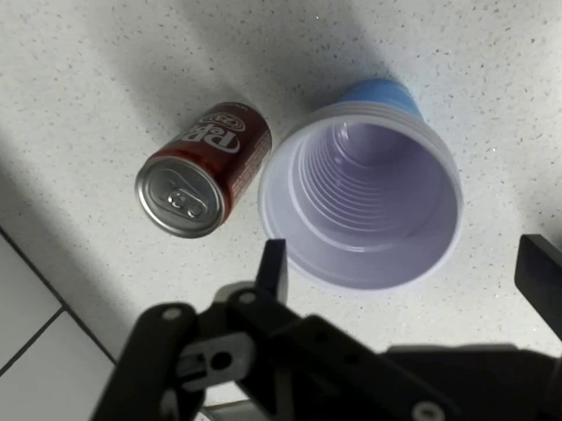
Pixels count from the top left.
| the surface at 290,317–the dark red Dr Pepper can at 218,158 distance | 0.16 meters. |
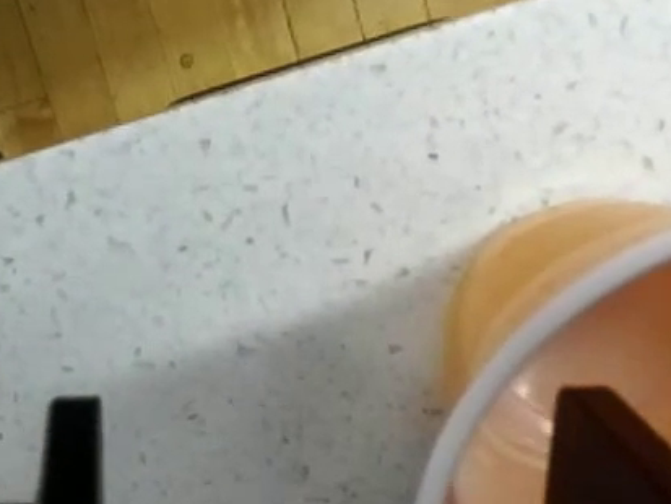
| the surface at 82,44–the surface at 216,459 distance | 1.02 meters. |
